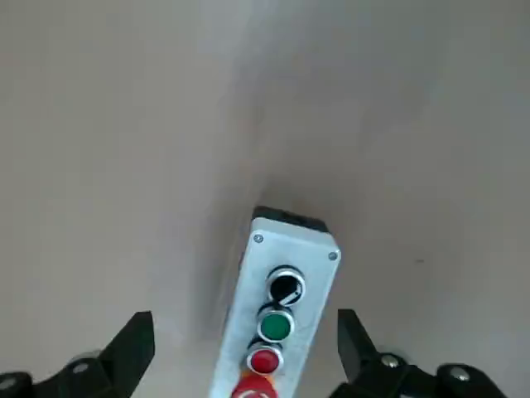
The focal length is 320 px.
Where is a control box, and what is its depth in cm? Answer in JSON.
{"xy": [291, 256], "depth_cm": 23.8}
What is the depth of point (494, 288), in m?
0.317
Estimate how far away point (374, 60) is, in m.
0.264
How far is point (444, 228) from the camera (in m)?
0.302
